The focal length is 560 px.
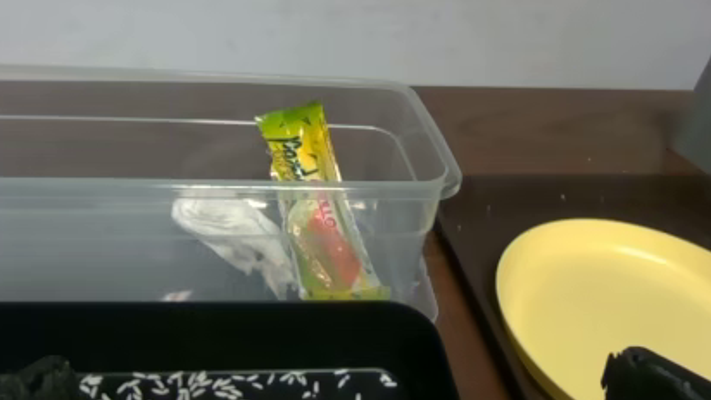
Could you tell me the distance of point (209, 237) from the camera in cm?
26.5

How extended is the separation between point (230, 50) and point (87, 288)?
1.178 feet

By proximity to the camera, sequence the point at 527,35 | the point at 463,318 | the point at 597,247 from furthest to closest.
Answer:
the point at 527,35, the point at 597,247, the point at 463,318

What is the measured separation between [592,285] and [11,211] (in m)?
0.34

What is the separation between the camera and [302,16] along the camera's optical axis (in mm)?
567

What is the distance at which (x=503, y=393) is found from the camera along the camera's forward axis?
0.978 ft

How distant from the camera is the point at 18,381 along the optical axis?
0.268ft

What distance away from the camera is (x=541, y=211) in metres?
0.45

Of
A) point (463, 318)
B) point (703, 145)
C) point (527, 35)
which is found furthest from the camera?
point (527, 35)

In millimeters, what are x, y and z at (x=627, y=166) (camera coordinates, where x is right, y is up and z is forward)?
(254, 32, 530)

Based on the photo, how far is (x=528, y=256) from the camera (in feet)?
1.24

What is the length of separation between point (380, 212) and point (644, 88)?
1.870 feet

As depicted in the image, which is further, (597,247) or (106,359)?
(597,247)

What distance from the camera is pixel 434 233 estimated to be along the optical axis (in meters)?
0.41

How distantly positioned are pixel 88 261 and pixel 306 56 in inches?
15.05

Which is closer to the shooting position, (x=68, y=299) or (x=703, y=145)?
(x=68, y=299)

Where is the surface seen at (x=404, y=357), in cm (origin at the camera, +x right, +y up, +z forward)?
(2.5, -8.0, 28.9)

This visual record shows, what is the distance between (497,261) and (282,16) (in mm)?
335

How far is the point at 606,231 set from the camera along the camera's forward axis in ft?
1.31

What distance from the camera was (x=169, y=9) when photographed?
537 mm

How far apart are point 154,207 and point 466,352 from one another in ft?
0.61

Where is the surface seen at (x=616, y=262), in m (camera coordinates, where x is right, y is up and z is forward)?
(0.180, -0.043, 0.392)
